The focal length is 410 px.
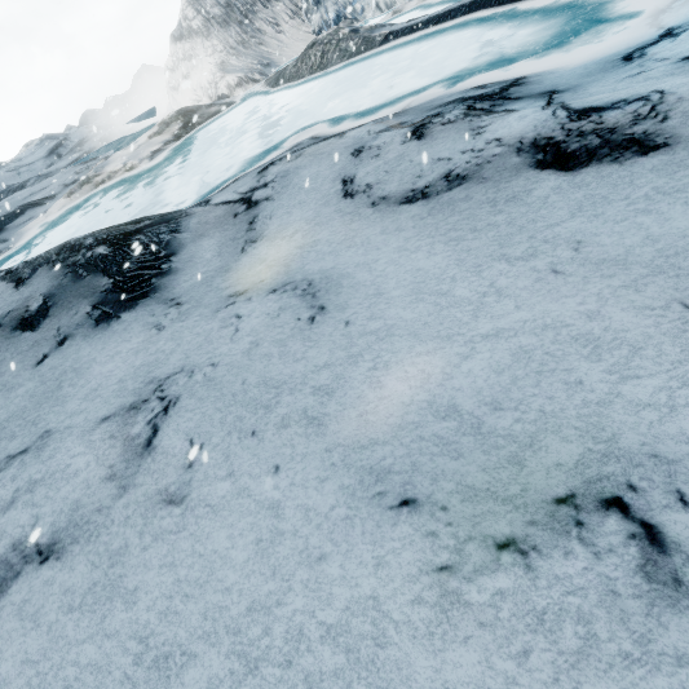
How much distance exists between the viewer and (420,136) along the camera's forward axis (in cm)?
490

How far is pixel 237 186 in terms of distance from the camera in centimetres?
712

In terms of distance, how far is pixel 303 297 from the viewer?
3714 millimetres

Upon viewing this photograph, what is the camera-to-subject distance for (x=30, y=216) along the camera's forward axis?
1510 cm

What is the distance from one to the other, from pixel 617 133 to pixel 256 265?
11.7 ft

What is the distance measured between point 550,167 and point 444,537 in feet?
10.3

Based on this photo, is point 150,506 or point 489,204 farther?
point 489,204

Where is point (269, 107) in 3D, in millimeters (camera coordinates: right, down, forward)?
(-2678, -8432, 14036)

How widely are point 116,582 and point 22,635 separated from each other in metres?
0.61

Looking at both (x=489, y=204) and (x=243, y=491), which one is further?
(x=489, y=204)

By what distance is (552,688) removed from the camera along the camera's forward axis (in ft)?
4.80

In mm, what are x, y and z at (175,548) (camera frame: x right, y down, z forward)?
(-956, 1137, 2354)

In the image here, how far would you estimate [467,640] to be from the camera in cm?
162

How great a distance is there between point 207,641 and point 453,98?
686cm

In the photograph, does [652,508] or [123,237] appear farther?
[123,237]

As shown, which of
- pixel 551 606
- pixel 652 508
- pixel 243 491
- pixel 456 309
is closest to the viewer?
pixel 551 606

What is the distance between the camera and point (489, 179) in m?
3.80

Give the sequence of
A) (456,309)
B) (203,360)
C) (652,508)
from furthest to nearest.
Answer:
(203,360), (456,309), (652,508)

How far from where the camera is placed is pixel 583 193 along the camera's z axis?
10.5ft

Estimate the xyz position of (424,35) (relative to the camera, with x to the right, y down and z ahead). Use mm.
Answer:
(2280, -8872, 11411)

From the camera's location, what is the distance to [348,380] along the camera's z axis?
2.82 meters

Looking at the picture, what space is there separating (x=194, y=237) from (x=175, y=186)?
6.24 metres

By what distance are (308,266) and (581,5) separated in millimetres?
8453
